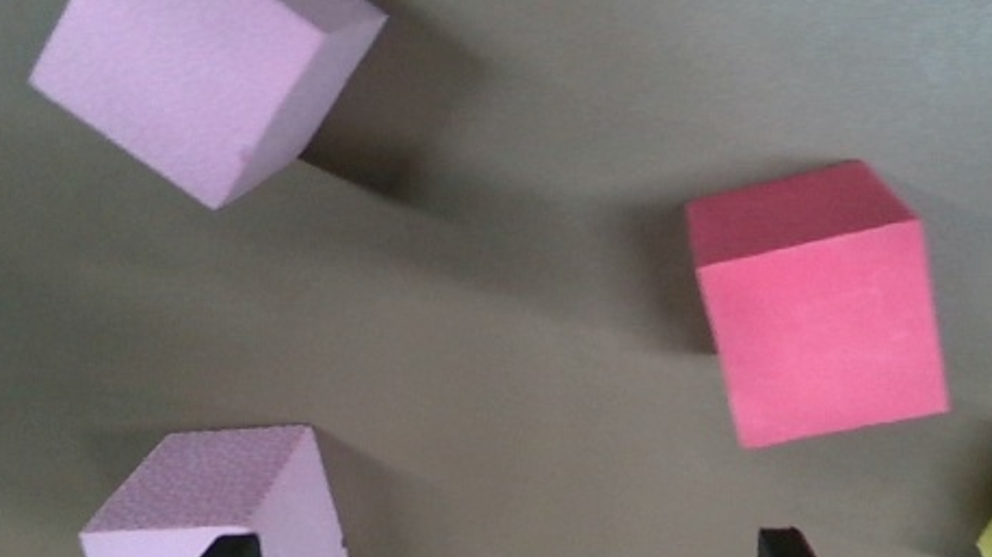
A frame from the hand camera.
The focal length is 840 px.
[request] What sign is the pink block at (811, 263)'s horizontal offset from centre if rightward counts as positive, negative or positive? Format: JSON
[reply] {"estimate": "positive"}
[request] If the pink block at (811, 263) tows the light pink foam cube at (204, 486) behind it, which way is the pair heading in the image, left or right? Format: JSON
[reply] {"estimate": "right"}
[request] Reading the photo as a north-up map, which of the pink block at (811, 263) or the light pink foam cube at (204, 486) would you reach first when walking in from its southern edge? Format: JSON
[reply] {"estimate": "the light pink foam cube"}
